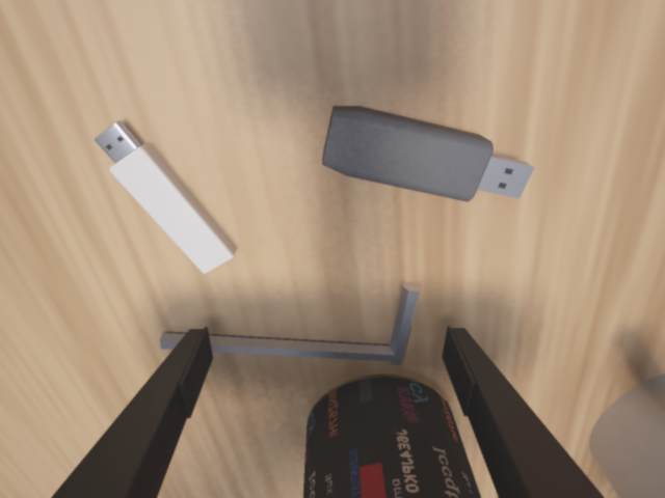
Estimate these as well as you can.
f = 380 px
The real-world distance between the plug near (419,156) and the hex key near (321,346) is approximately 6.7 centimetres.
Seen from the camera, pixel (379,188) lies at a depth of 10.0 centimetres.
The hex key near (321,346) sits 12.1 centimetres from the camera.
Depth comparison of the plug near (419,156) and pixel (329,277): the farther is pixel (329,277).
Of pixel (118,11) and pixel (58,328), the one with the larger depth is pixel (58,328).
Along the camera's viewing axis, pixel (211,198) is 10.1 centimetres out.
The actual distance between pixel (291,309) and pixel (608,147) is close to 9.6 centimetres.
